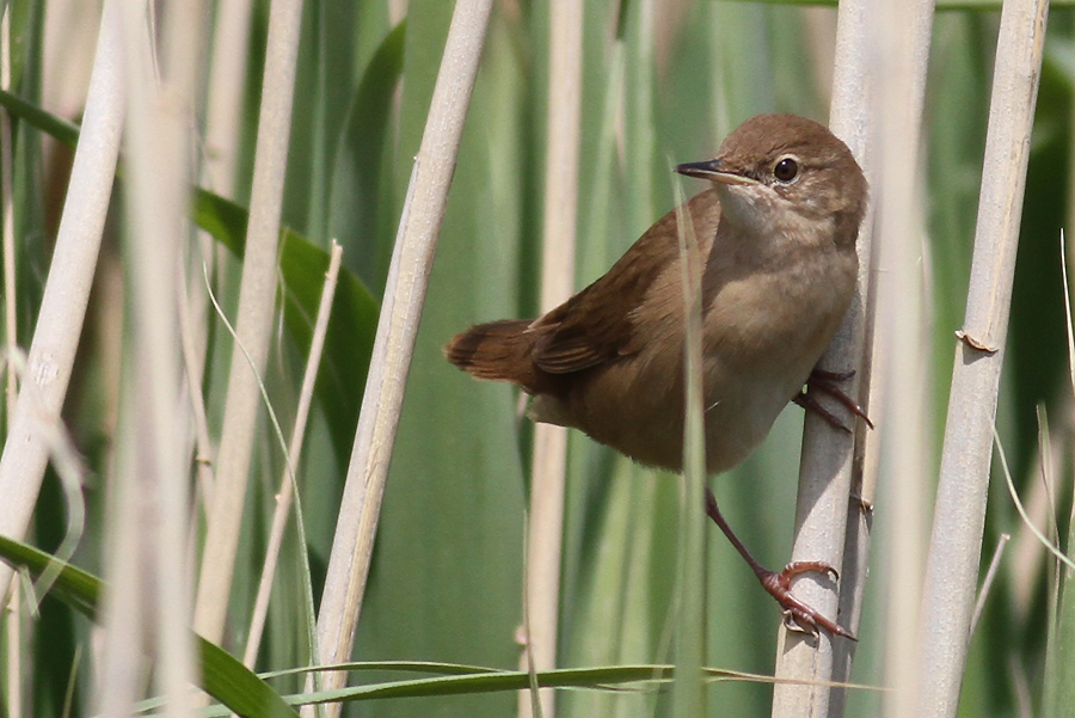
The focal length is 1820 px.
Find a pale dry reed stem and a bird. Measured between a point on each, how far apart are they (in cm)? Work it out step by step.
Pale dry reed stem: at (293, 464), depth ≈ 35.4 cm
Bird: at (745, 318), depth ≈ 38.6 cm
Difference in the image plane ≈ 9.6 cm
Depth difference = 38.6 − 35.4 = 3.2 cm
Straight-line distance = √(difference in the image plane² + depth difference²) = √(9.6² + 3.2²) = 10.1 cm
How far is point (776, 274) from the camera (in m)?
0.381
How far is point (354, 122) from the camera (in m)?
0.403
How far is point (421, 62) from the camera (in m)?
0.387
